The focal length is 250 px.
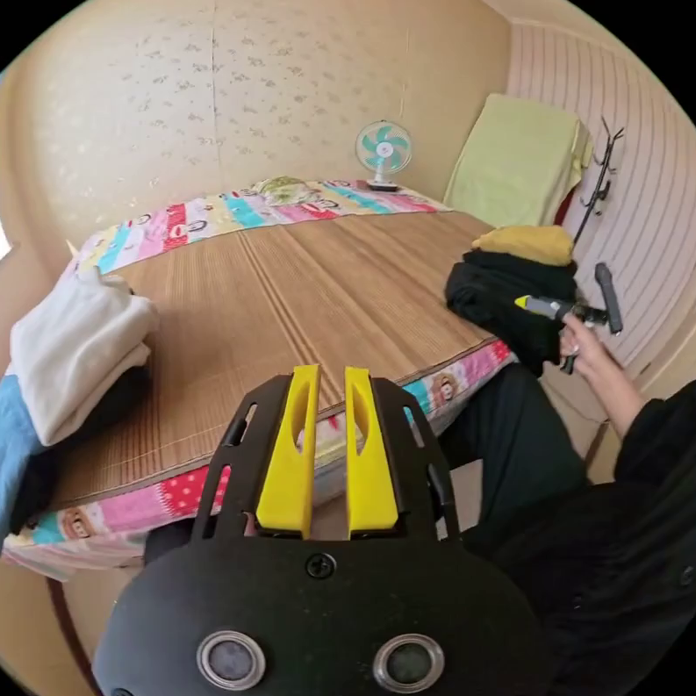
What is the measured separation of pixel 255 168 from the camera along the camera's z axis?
4.179 feet

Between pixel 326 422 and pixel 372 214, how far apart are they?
103.8cm

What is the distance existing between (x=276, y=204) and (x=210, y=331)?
952 mm

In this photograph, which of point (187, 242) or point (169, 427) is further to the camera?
point (187, 242)

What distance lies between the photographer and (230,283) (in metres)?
0.613

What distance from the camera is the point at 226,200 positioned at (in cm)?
118.0

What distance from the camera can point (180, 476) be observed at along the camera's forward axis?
28.6cm

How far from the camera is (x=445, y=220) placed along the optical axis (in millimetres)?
1143

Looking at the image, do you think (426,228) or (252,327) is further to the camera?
(426,228)

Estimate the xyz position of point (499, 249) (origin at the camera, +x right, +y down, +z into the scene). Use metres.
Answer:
(0.485, -0.323, 0.686)

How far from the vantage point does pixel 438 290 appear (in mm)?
676

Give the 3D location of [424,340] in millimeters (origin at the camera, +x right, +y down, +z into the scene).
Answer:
(166, -17, 528)

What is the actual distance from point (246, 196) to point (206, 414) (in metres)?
1.370

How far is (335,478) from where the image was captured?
36.7 centimetres

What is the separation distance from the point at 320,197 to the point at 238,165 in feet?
1.943

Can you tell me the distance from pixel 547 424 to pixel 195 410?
2.207 feet

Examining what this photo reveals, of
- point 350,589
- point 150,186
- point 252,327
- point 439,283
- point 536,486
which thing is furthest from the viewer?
point 150,186

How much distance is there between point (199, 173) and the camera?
44.19 inches

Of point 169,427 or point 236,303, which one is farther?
point 236,303

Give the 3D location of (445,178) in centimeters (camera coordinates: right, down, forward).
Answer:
(89.2, -155.1, 189.4)

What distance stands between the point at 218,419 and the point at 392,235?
34.53 inches

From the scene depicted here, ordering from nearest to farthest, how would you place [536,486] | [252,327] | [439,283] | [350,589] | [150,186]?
[350,589]
[536,486]
[252,327]
[439,283]
[150,186]

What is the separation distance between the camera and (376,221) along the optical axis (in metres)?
1.016
